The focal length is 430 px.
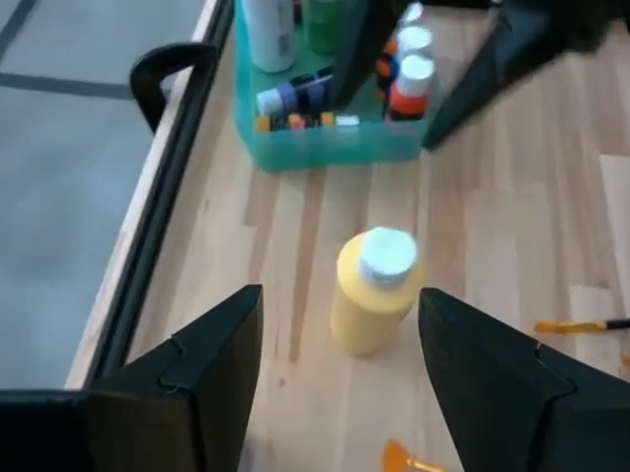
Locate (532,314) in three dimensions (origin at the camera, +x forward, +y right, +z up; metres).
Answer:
(0.359, 0.182, -0.066)

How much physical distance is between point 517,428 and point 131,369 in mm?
60

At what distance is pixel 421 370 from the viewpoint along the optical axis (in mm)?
341

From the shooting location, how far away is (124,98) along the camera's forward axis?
1564 millimetres

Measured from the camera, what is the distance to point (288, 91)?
419 millimetres

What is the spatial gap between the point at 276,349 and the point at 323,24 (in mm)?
340

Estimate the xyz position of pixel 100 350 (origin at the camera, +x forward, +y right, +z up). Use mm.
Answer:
(333, -171, -92)

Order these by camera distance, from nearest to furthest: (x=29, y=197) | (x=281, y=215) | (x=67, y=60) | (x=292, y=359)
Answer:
(x=292, y=359)
(x=281, y=215)
(x=29, y=197)
(x=67, y=60)

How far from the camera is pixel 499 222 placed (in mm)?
397

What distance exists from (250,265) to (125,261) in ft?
0.35

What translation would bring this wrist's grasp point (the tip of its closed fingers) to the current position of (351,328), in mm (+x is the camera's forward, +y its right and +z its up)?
(171, 16, -41)

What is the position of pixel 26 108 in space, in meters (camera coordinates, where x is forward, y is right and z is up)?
(1.557, -1.081, 0.480)

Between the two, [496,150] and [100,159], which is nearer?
[496,150]

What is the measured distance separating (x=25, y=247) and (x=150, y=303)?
4.009ft

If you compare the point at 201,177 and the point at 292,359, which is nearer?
the point at 292,359

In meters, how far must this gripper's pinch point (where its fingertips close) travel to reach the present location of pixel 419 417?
0.26

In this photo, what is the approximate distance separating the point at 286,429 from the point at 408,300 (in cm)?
16.4

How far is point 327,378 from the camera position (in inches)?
13.32

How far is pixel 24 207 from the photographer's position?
1.37 meters

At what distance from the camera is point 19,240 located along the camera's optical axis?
4.331 feet

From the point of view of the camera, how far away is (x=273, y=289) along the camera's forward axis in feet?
1.21

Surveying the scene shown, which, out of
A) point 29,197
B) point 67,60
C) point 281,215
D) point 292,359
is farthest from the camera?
point 67,60

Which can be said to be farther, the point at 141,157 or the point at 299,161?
the point at 141,157

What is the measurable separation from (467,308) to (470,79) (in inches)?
4.09

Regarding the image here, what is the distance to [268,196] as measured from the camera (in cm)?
41.0

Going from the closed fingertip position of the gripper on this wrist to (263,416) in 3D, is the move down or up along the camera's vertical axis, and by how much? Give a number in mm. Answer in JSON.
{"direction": "down", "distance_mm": 120}

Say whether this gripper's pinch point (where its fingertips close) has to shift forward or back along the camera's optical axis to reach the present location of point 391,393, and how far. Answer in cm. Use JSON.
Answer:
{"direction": "forward", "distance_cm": 22.3}
